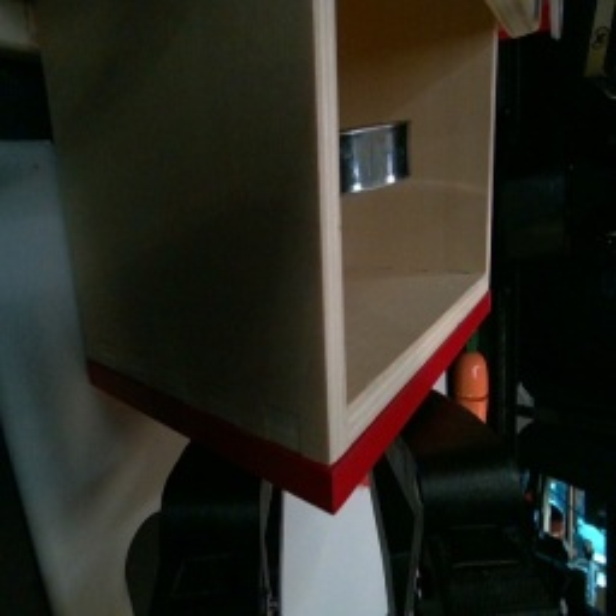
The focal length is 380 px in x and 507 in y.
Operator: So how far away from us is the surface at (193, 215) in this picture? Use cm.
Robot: 6.7
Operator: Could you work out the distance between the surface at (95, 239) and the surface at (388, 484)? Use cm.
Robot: 9.2
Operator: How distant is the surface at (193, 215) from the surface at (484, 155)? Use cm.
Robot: 9.5
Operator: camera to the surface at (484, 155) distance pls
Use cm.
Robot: 11.8
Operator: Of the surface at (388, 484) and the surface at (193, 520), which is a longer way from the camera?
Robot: surface at (388, 484)
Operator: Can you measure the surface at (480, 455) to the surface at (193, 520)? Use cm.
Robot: 5.6
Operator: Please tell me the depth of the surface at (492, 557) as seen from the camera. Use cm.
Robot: 6.8
